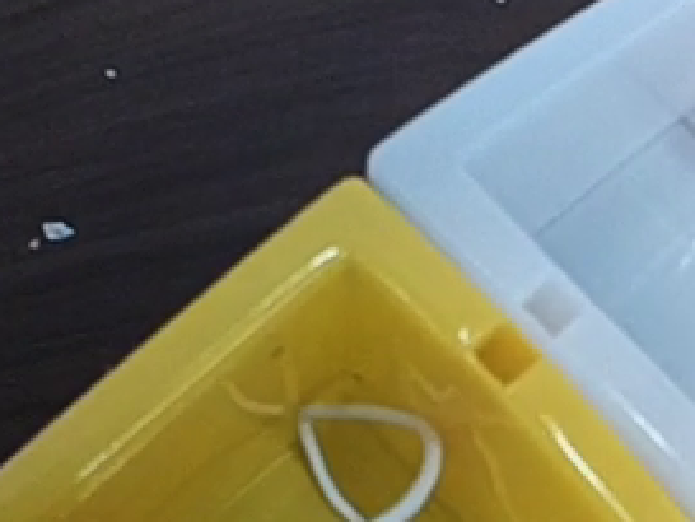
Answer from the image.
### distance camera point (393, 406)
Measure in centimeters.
The depth of point (393, 406) is 15.5 cm.

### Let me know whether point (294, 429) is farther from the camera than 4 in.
Yes.

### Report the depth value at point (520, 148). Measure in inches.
The z-distance from the camera to point (520, 148) is 5.4 in.

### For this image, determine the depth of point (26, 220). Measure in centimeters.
The estimated depth of point (26, 220) from the camera is 21.0 cm.

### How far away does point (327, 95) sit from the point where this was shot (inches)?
From the viewpoint of this photo, point (327, 95) is 8.9 in away.

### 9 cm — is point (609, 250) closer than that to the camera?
No.

